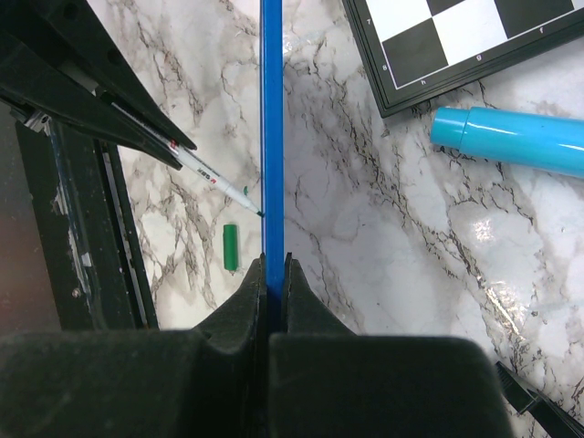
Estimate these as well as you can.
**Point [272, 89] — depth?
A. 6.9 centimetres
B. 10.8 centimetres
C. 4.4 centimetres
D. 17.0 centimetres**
B

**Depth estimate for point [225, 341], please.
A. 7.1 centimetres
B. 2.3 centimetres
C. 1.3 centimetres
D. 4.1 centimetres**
A

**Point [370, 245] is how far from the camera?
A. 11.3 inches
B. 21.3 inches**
A

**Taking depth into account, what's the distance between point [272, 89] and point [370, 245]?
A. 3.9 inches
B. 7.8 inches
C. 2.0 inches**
B

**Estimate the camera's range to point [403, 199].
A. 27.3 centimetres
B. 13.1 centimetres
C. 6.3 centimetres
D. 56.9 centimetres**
A

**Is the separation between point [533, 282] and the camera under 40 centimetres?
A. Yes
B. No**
A

